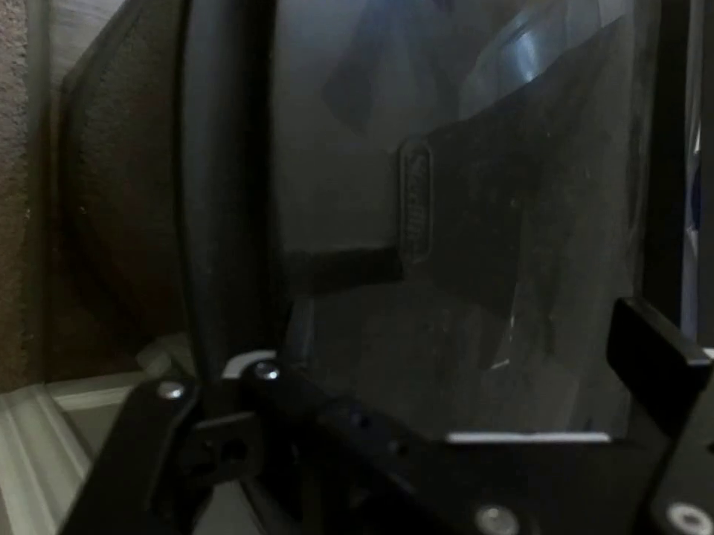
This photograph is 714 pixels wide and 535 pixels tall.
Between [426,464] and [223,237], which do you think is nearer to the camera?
[426,464]

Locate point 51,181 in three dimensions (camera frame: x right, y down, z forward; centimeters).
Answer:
(-35.2, -9.9, 63.6)

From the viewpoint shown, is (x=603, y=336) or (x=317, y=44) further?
(x=603, y=336)

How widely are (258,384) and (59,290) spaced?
2.083ft

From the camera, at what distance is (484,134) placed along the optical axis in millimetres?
208

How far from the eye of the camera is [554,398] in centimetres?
26.3

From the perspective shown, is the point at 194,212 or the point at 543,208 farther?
the point at 543,208

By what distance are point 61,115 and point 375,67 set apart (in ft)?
1.915

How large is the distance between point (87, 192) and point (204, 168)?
498 millimetres

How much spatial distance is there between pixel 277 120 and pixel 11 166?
572 millimetres

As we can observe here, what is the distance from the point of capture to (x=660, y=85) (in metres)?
0.400

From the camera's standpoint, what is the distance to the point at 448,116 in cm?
19.8

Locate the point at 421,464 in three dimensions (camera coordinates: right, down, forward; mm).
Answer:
(10, 29, 81)

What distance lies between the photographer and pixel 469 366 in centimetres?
22.1

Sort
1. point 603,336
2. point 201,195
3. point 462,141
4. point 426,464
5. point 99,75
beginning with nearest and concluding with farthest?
point 426,464 < point 201,195 < point 462,141 < point 603,336 < point 99,75

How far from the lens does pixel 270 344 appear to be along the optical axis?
18.0 centimetres

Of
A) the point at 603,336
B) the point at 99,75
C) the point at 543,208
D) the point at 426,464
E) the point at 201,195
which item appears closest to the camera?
the point at 426,464

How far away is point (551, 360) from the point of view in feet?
0.836

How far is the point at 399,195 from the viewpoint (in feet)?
0.621

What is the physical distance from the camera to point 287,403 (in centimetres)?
10.4

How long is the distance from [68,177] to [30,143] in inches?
2.22

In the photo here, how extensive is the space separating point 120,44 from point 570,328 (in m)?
0.516

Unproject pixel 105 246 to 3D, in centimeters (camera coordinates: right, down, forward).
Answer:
(-26.5, -2.2, 57.9)
